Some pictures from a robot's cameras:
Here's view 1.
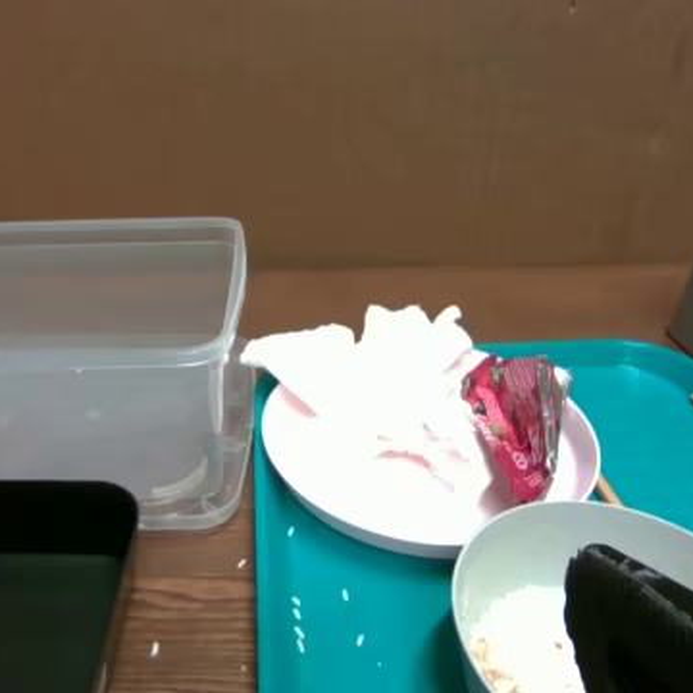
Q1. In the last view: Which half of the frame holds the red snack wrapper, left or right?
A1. Right.

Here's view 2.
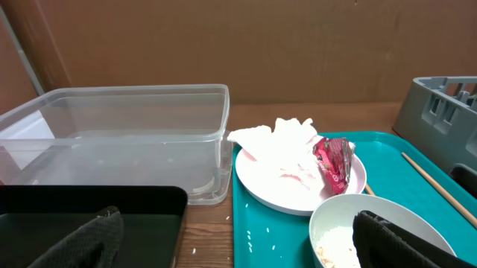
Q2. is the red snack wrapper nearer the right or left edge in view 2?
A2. Right.

